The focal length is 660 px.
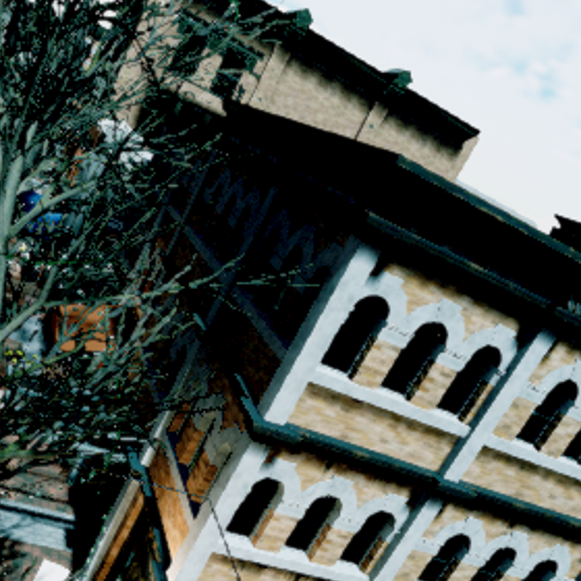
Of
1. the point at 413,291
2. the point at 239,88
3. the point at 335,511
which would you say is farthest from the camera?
the point at 239,88

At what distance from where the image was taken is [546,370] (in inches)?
383

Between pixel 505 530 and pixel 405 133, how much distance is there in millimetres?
22695

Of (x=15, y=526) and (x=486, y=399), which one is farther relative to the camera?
(x=15, y=526)

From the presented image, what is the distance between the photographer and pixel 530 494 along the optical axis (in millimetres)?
10547

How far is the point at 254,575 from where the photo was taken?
9309 millimetres

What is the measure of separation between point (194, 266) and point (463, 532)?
22.3ft

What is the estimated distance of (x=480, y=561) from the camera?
422 inches

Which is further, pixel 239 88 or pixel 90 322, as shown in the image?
pixel 239 88

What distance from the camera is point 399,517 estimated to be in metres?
9.81

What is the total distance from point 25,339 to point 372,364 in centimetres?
1670

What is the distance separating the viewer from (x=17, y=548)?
12.6m

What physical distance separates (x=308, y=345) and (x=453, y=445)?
3023 millimetres

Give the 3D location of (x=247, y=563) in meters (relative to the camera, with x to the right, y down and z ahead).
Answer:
(-0.63, 3.93, 9.19)

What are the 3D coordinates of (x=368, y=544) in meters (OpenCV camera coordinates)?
(1.15, 3.91, 10.06)

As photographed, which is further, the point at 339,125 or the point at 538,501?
the point at 339,125

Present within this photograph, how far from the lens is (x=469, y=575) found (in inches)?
425

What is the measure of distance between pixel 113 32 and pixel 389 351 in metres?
10.9

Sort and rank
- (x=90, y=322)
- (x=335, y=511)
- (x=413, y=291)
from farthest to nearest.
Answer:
(x=90, y=322) → (x=335, y=511) → (x=413, y=291)

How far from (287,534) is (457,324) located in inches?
146

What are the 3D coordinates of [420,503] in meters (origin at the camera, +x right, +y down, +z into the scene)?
(1.84, 3.14, 9.76)

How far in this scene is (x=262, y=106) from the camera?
2784 centimetres

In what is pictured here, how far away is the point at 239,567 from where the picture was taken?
917cm
